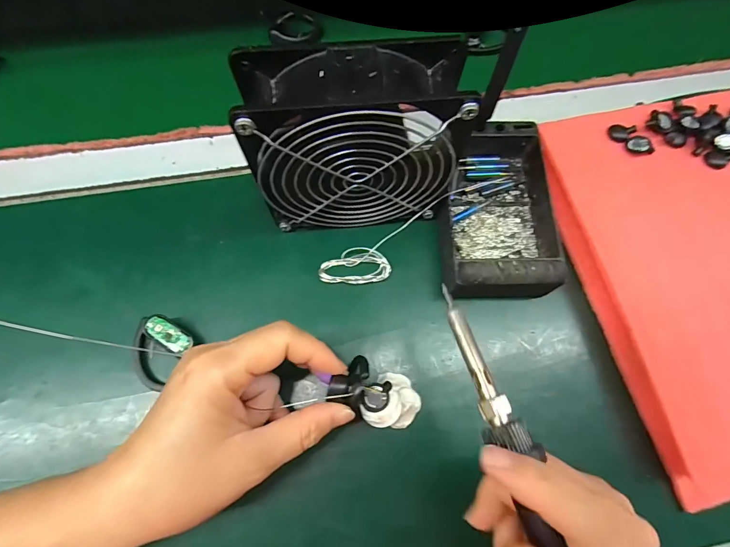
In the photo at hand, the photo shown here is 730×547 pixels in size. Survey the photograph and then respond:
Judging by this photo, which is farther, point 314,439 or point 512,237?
point 512,237

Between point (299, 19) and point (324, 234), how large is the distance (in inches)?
8.25

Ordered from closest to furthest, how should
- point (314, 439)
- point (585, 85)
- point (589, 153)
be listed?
point (314, 439), point (589, 153), point (585, 85)

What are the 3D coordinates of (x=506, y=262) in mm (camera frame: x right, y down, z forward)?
(90, -7, 237)

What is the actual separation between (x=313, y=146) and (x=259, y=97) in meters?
0.034

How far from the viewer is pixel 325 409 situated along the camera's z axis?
0.191 metres

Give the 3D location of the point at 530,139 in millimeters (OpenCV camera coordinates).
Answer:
(123, -100, 277)

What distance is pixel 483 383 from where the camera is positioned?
16.7 centimetres

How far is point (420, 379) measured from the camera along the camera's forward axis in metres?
0.252

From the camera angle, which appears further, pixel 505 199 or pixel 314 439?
pixel 505 199

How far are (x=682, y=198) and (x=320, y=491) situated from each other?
319mm

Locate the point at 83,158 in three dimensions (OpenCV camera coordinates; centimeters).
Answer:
(-22.0, -9.0, 29.3)

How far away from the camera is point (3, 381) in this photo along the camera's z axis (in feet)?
0.783

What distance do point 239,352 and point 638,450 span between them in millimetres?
254

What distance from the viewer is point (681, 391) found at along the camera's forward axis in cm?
22.5

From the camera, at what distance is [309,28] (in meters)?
0.336

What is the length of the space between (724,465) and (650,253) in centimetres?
13.4

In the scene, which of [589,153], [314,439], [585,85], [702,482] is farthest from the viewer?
[585,85]

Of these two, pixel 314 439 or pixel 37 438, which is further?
pixel 37 438

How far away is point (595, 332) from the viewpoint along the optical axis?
0.845 feet

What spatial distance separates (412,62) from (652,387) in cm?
23.3

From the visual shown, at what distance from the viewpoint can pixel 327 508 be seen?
225 millimetres

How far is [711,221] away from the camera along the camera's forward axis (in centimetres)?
26.1
